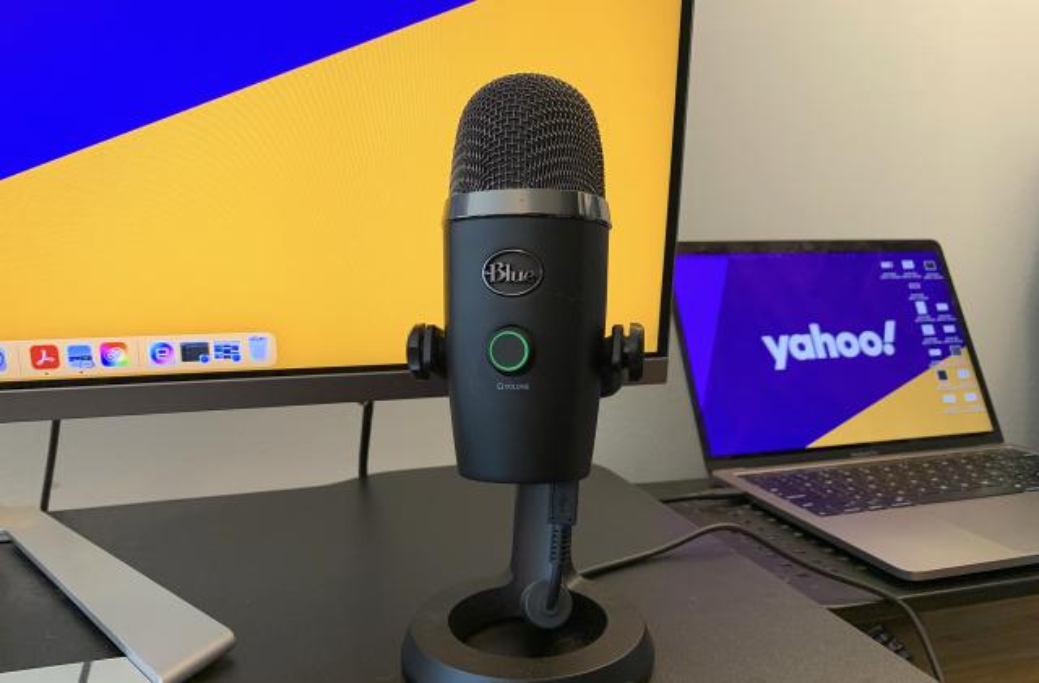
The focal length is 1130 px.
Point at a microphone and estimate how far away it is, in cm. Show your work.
Position in the image: (526, 287)
Opposite edges: (523, 482), (530, 73)
Size in pixels = sqrt((530 - 523)^2 + (482 - 73)^2) = 409 px
True size: about 16.6 cm
Distance from the camera = focal length * true size / size in pixels = 1130 * 16.6 / 409 = 45.9 cm
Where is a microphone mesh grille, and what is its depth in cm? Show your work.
Position in the image: (528, 138)
Opposite edges: (455, 138), (598, 138)
Size in pixels = 598 - 455 = 143 px
True size: about 5.8 cm
Distance from the camera = focal length * true size / size in pixels = 1130 * 5.8 / 143 = 45.8 cm
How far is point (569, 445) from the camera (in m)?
0.47
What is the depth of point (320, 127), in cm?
60.1
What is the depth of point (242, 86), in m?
0.58
